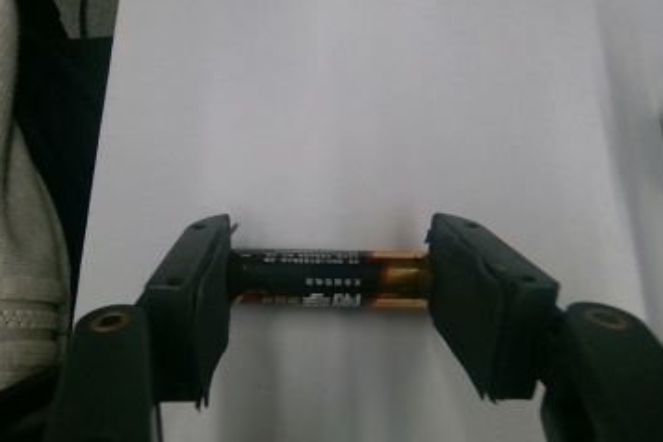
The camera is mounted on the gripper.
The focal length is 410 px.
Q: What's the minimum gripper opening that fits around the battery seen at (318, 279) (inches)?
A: roughly 0.5 inches
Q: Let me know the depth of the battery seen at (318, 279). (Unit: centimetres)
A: About 9.6 centimetres.
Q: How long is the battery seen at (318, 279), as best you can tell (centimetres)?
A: Best guess, 4.3 centimetres.
